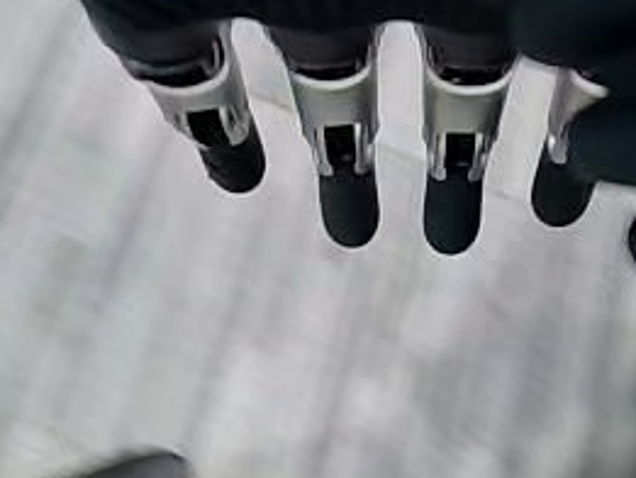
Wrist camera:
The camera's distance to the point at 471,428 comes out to 60.7 centimeters.
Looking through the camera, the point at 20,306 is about 58.8 centimeters away.
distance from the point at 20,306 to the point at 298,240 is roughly 20.9 centimeters
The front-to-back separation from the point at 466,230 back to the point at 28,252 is 41.5 centimeters.
